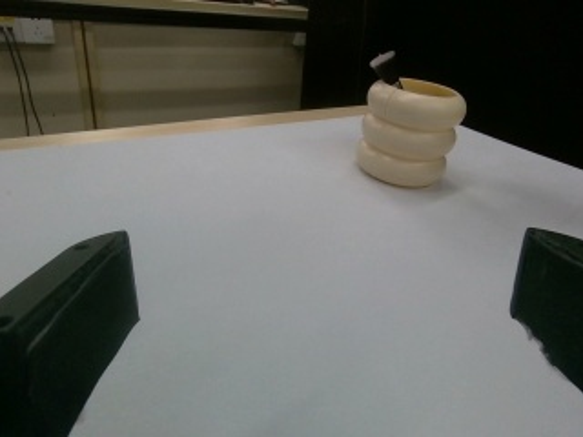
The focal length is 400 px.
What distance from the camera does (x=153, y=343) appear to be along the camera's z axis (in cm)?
21.3

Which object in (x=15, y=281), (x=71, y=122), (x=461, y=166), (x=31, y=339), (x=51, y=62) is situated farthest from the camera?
(x=71, y=122)

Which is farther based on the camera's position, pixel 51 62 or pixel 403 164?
pixel 51 62

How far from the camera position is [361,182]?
42.6 cm

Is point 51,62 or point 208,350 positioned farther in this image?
point 51,62

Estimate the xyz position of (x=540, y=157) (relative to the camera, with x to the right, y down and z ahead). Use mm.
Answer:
(365, -90, 582)

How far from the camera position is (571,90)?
2.871 ft

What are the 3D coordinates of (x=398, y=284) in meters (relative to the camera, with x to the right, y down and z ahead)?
(0.077, 0.048, 0.285)

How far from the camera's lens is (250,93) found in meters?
1.783

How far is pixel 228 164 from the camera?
0.425 metres

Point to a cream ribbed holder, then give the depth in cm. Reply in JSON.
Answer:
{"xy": [410, 132], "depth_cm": 39.9}

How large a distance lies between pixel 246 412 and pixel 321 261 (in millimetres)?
133

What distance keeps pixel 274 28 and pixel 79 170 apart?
110.3 cm

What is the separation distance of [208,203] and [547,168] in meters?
0.469

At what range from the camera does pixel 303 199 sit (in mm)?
379

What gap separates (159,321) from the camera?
8.91 inches

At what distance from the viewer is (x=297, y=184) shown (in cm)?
40.4

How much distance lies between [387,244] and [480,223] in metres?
0.118
